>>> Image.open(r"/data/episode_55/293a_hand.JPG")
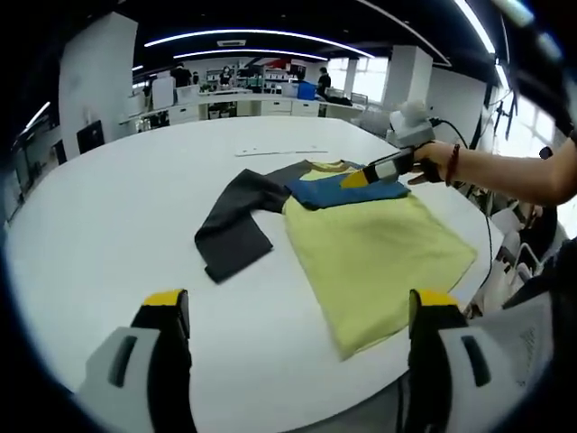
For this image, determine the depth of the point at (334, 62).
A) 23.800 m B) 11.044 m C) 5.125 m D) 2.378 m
C)
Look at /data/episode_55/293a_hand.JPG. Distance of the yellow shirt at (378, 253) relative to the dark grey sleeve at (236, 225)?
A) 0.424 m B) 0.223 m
B)
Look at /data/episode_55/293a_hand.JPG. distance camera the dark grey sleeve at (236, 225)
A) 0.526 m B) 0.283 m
B)
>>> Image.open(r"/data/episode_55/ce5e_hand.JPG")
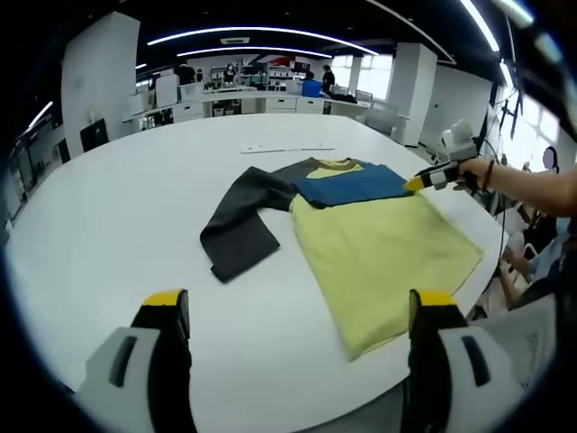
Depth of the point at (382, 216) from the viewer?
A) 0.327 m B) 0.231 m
A)
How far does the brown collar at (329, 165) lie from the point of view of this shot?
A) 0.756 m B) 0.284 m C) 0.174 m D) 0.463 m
D)
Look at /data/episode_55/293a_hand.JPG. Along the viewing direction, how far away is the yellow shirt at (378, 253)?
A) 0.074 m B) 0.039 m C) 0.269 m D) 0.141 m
C)
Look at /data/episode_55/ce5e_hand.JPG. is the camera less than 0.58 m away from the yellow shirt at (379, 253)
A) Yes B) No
A)
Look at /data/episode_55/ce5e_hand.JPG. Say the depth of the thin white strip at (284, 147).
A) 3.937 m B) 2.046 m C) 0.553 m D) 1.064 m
C)
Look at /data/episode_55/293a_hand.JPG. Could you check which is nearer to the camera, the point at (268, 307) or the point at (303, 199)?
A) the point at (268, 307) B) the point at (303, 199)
A)
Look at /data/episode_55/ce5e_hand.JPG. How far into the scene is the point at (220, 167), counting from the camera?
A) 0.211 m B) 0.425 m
B)
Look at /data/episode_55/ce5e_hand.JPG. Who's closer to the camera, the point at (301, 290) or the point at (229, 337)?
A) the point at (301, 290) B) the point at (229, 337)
B)
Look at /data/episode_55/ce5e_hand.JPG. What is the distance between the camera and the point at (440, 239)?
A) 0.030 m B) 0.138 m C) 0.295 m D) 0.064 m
C)
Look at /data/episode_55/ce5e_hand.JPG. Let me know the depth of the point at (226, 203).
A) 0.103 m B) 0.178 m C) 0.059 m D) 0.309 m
D)
